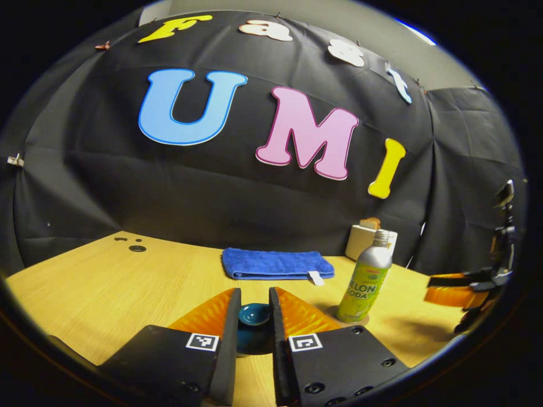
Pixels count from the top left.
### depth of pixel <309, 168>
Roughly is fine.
roughly 65 cm

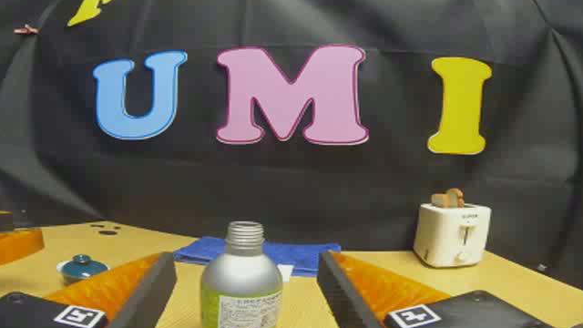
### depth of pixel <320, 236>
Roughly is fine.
roughly 67 cm

